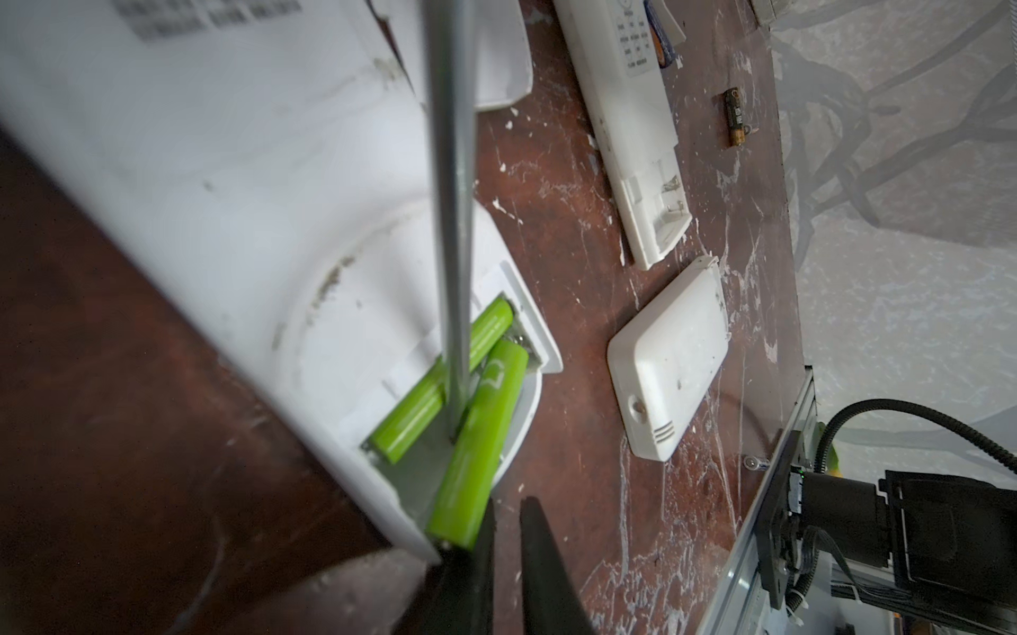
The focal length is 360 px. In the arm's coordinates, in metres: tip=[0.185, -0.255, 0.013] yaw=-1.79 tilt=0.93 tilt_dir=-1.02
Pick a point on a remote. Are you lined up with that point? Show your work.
Remote: at (220, 192)
Spot straight below the gripper: (486, 514)
Gap right in the image ~ -0.065 m
Gap up in the image ~ 0.060 m
Image right, in the arm's axes = (cos(yaw), sin(yaw)) = (cos(-1.79), sin(-1.79)) = (-0.217, -0.976)
Image up, in the arm's axes = (-sin(yaw), cos(yaw)) = (0.976, -0.217)
Move = gap right * image right + gap up * image up = -0.065 * (-0.217, -0.976) + 0.060 * (0.976, -0.217) = (0.073, 0.050) m
New position = tip + move = (0.185, -0.255) + (0.073, 0.050) = (0.258, -0.205) m
Distance to move = sqrt(0.073**2 + 0.050**2) = 0.088 m
Lined up (within 0.02 m)? 0.088 >= 0.02, so no
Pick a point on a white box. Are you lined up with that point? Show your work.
White box: at (669, 363)
Spot straight below the gripper: (486, 514)
Gap right in the image ~ 0.084 m
Gap up in the image ~ 0.039 m
Image right, in the arm's axes = (cos(yaw), sin(yaw)) = (cos(-1.79), sin(-1.79)) = (-0.217, -0.976)
Image up, in the arm's axes = (-sin(yaw), cos(yaw)) = (0.976, -0.217)
Move = gap right * image right + gap up * image up = 0.084 * (-0.217, -0.976) + 0.039 * (0.976, -0.217) = (0.020, -0.090) m
New position = tip + move = (0.185, -0.255) + (0.020, -0.090) = (0.205, -0.345) m
Distance to move = sqrt(0.020**2 + (-0.090)**2) = 0.092 m
Lined up (within 0.02 m)? 0.092 >= 0.02, so no
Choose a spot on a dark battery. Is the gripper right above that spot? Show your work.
Dark battery: at (737, 118)
Spot straight below the gripper: (486, 514)
Gap right in the image ~ 0.268 m
Gap up in the image ~ 0.233 m
Image right, in the arm's axes = (cos(yaw), sin(yaw)) = (cos(-1.79), sin(-1.79)) = (-0.217, -0.976)
Image up, in the arm's axes = (-sin(yaw), cos(yaw)) = (0.976, -0.217)
Move = gap right * image right + gap up * image up = 0.268 * (-0.217, -0.976) + 0.233 * (0.976, -0.217) = (0.169, -0.312) m
New position = tip + move = (0.185, -0.255) + (0.169, -0.312) = (0.354, -0.567) m
Distance to move = sqrt(0.169**2 + (-0.312)**2) = 0.355 m
Lined up (within 0.02 m)? 0.355 >= 0.02, so no
